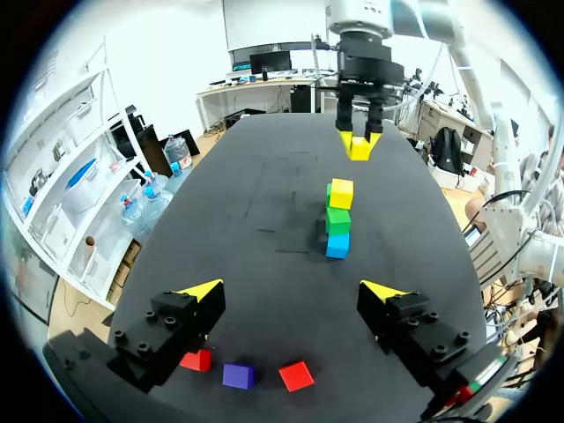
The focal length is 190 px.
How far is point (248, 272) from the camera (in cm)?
26.5
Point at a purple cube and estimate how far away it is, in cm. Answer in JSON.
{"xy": [238, 370], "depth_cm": 14.7}
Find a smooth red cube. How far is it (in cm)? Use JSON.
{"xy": [291, 374], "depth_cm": 15.4}
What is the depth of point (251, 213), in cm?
34.5
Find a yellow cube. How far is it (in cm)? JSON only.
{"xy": [341, 187], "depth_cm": 24.5}
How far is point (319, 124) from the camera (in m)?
0.632
